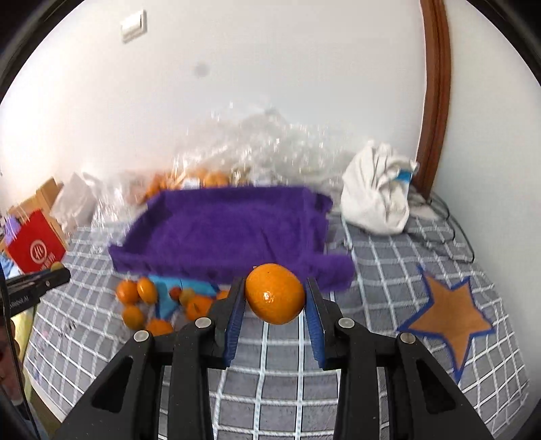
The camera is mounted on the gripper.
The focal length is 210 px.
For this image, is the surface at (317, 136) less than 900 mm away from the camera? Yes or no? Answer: yes
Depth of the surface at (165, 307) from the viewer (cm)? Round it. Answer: 26
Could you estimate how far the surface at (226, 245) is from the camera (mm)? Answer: 341
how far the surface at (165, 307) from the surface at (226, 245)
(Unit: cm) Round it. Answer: 14
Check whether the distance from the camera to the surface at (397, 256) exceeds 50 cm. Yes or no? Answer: no
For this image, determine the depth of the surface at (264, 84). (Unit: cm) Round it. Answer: 41
